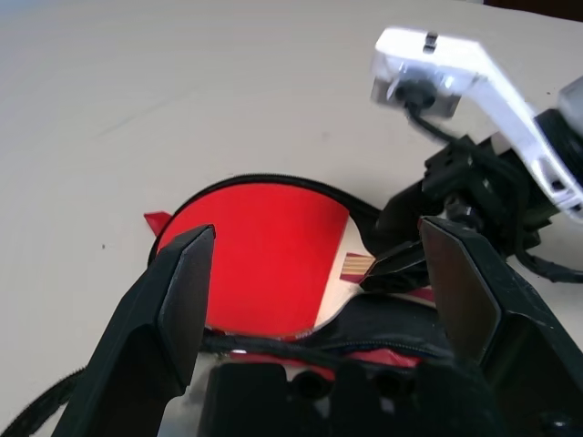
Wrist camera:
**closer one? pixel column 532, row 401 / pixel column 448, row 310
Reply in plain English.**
Of pixel column 448, row 310 and pixel column 532, row 401, the one nearer the lens is pixel column 532, row 401.

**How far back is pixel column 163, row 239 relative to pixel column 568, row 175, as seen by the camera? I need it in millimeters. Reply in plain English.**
From the viewpoint, pixel column 163, row 239 is farther than pixel column 568, row 175 by approximately 108 mm.

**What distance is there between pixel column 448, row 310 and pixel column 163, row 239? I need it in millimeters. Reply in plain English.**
The 3D distance between pixel column 448, row 310 and pixel column 163, row 239 comes to 236 mm.

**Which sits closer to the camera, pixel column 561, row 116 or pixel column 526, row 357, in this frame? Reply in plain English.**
Between pixel column 526, row 357 and pixel column 561, row 116, the nearer to the camera turns out to be pixel column 526, row 357.

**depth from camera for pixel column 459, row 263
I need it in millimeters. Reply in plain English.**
From where the picture was taken, pixel column 459, row 263 is about 101 mm away.

